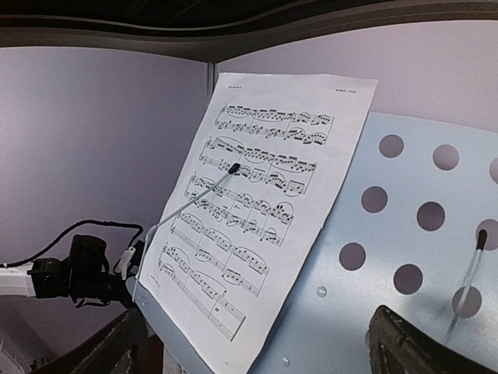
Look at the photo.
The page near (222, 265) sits 15 cm from the gripper's fingertips.
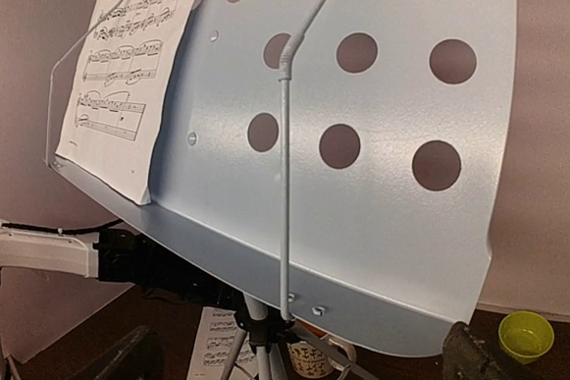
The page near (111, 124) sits 23 cm from the gripper's fingertips.
